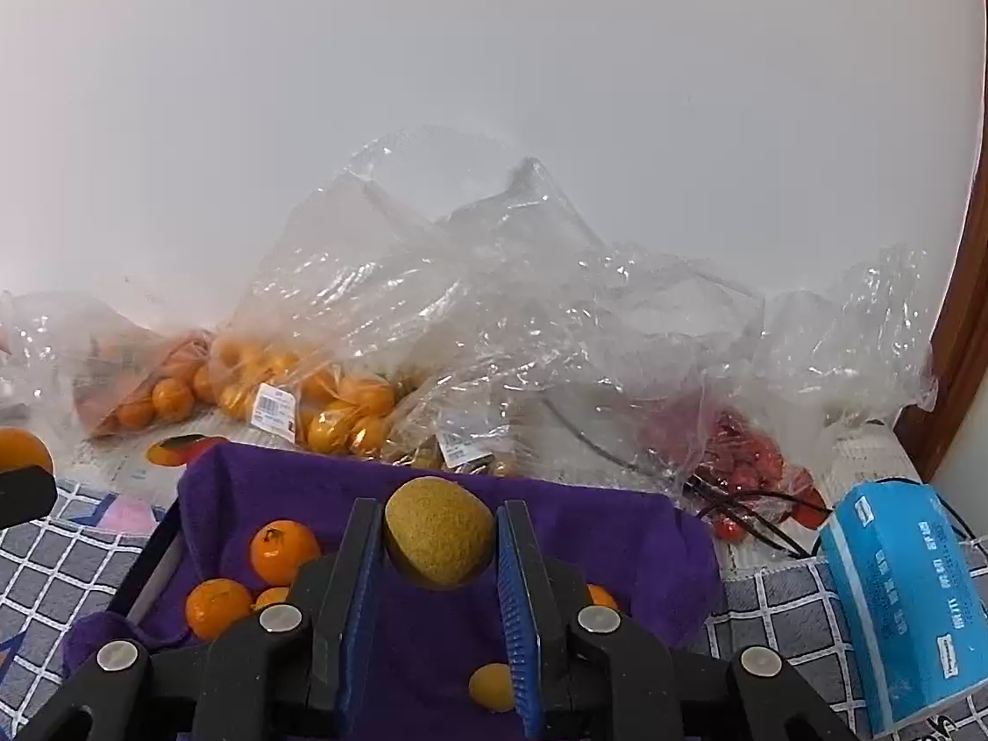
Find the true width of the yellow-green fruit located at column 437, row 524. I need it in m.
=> 0.022 m
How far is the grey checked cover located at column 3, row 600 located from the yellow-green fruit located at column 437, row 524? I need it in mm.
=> 401 mm
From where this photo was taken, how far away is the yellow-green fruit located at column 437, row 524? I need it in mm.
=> 109 mm
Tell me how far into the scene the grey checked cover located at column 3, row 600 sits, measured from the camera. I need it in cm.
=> 28.6 cm
